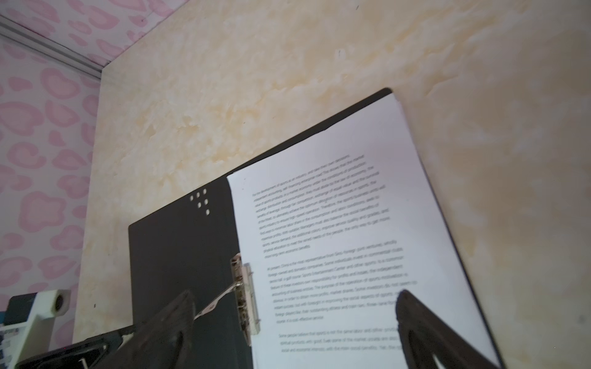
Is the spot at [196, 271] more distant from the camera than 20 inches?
no
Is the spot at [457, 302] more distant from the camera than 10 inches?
no
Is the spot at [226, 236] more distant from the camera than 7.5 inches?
yes
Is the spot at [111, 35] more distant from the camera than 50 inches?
no
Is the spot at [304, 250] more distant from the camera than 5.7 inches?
yes
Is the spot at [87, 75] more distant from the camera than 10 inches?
yes
